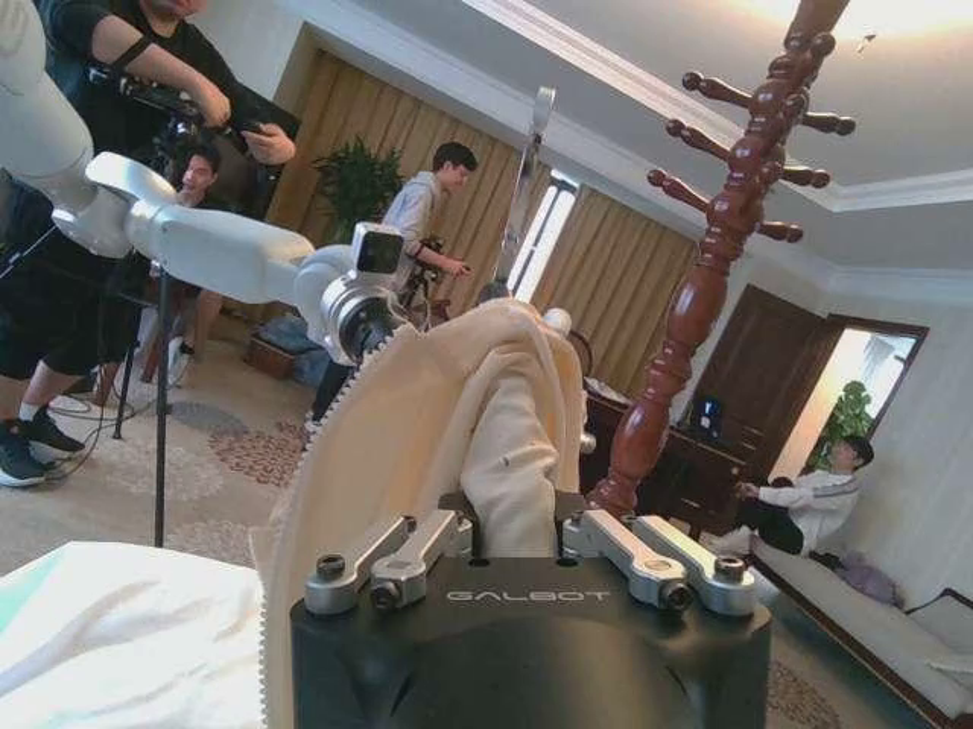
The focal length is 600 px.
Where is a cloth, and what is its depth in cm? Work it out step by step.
Pixel: (823, 497)
Opposite edges: (798, 477), (838, 527)
Size in the image = sqrt((838 - 798)**2 + (527 - 477)**2) = 64 px
Actual size ~ 36.9 cm
Depth = focal length * actual size / size in the image = 600 * 36.9 / 64 = 345.9 cm
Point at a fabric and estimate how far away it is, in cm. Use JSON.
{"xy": [616, 266], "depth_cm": 530.1}
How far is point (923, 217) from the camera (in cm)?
334.2
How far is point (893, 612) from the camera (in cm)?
321.1
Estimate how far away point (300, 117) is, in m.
4.569
